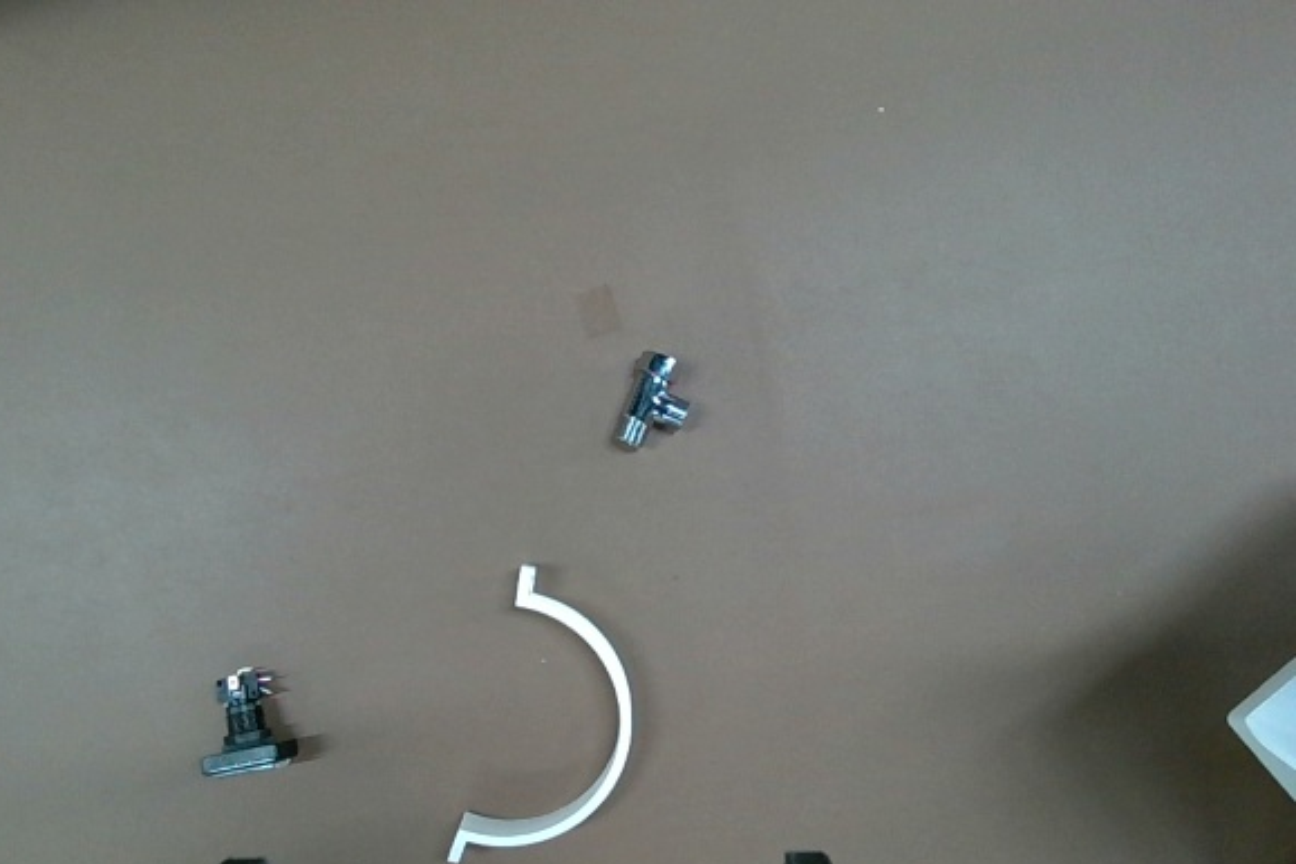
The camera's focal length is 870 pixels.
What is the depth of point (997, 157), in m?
0.539
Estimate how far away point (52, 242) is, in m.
0.561
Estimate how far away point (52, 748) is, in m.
0.577
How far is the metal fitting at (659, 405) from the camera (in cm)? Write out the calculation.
Real span ≈ 4.0 cm
Edge pixels: (627, 396), (689, 414)
Span in the image = √((689 − 627)² + (414 − 396)²) = 65 px
Depth = focal length × real span / span in the image = 870 × 4.0 / 65 = 53.5 cm
